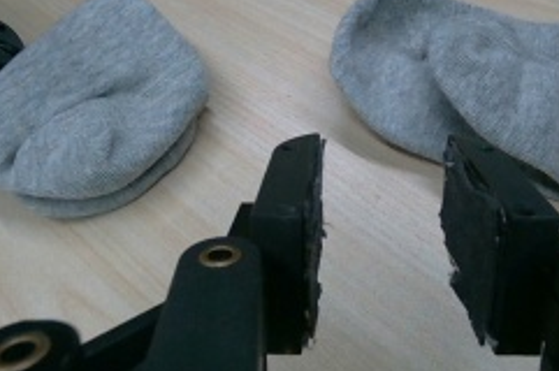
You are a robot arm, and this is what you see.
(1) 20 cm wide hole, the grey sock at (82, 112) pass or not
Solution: yep
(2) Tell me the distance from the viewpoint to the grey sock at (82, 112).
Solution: approximately 17.3 cm
